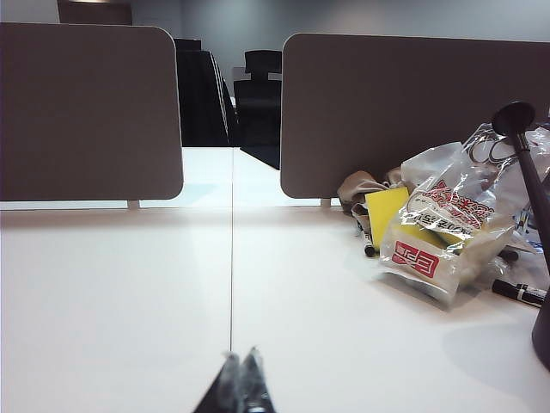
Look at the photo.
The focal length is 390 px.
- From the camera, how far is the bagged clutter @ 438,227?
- ~507 millimetres
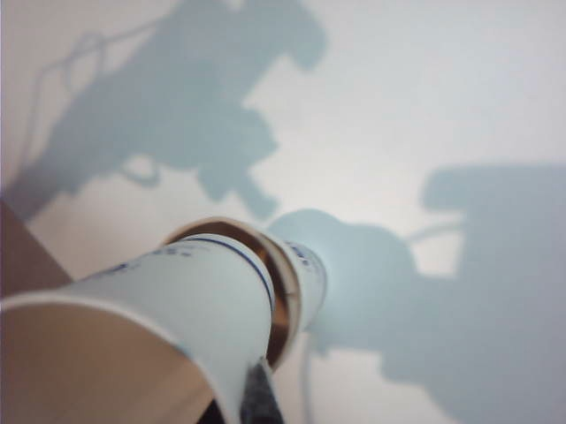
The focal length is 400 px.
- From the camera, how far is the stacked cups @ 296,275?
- ~176 millimetres
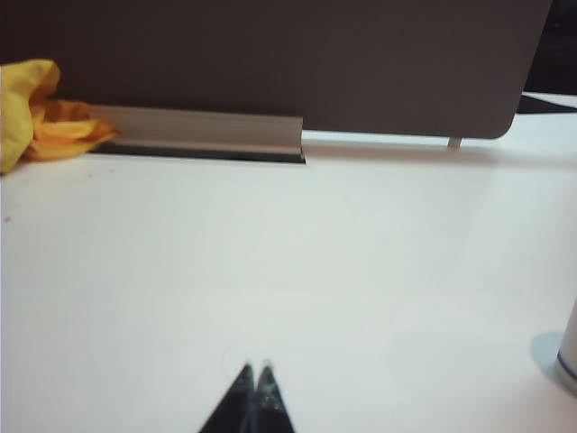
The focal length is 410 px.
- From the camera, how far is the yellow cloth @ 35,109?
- ~629 millimetres
